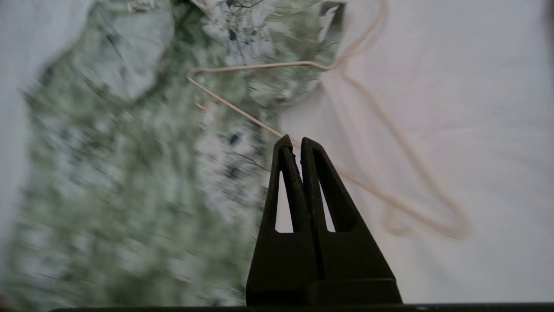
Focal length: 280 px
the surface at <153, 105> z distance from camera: 0.45 metres
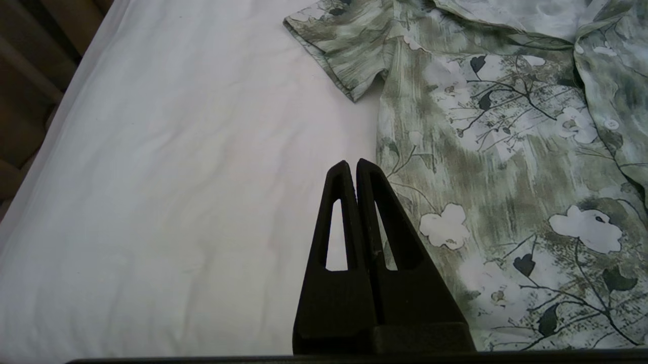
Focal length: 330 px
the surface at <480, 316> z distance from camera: 0.26 metres
